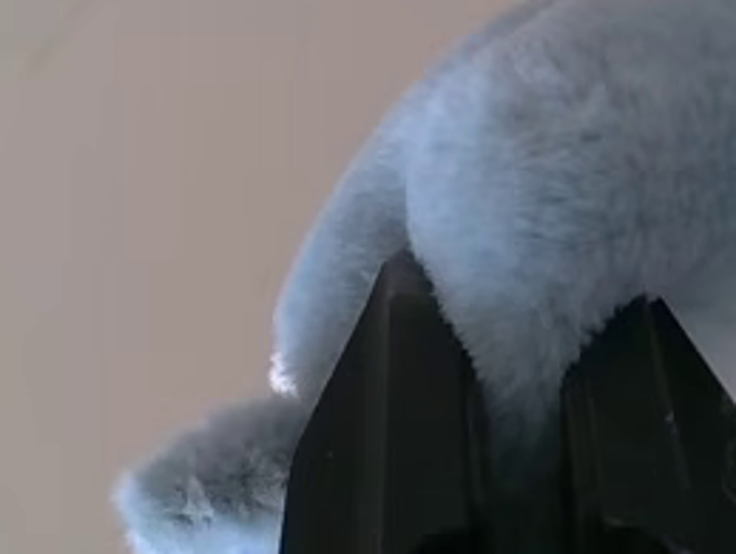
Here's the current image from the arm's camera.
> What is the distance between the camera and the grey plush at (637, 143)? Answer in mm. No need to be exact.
106 millimeters
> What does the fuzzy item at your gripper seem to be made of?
Soft plush fabric
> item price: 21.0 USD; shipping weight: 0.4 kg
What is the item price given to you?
21.0 USD
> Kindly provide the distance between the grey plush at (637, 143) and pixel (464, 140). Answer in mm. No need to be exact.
17 millimeters
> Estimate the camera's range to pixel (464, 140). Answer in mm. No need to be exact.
110 millimeters
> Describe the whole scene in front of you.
A fuzzy, blue-grey object that looks like a plush toy fills much of the upper right, with another fuzzy part at the lower left. Two dark, pointed gripper fingers rise from the bottom, with some of the plush material between them. The background is a plain beige-pink surface.
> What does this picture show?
It shows a close-up of a fluffy blue-grey plush item at the dark fingers of your gripper, against a plain beige-pink background.
